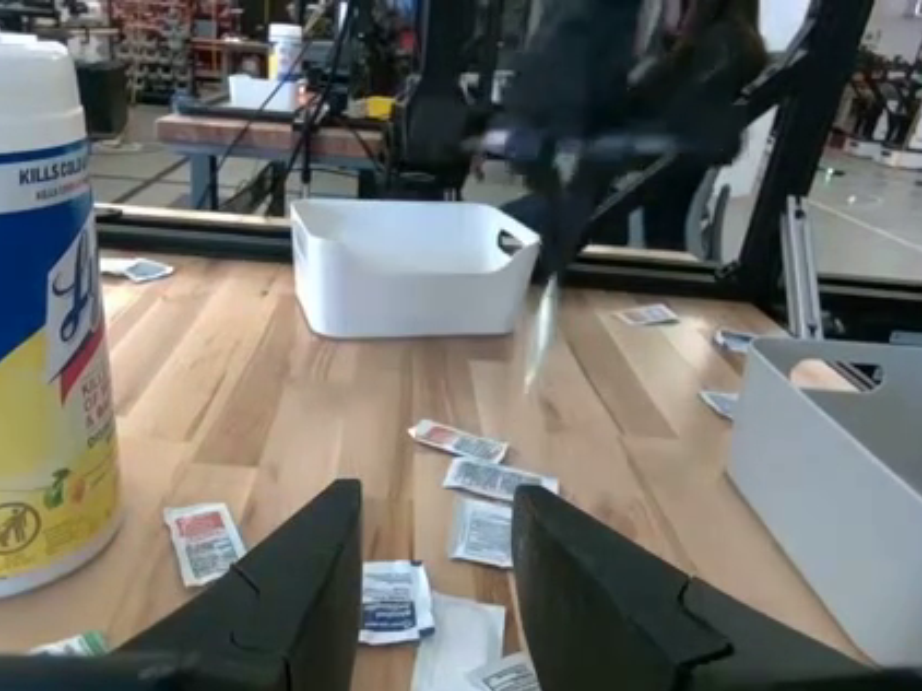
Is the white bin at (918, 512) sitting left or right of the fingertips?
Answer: right
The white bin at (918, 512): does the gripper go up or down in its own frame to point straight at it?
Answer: Down.
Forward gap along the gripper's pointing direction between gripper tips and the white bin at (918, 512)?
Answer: Approximately 0.144 metres.
